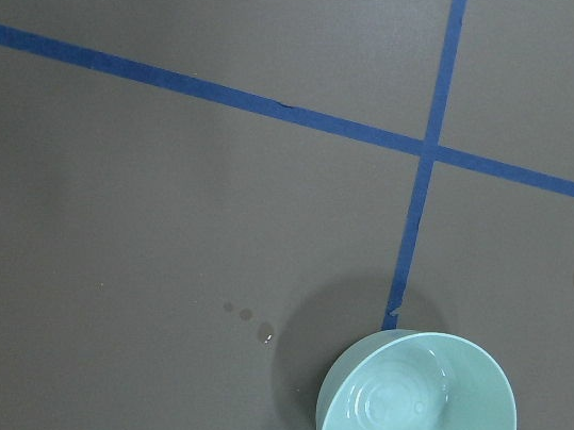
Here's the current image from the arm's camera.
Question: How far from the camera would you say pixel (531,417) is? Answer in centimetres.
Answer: 33.5

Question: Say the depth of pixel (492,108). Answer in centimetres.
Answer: 31.2

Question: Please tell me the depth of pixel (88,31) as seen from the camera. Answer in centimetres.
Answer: 26.3

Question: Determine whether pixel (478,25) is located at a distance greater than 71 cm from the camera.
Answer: No.

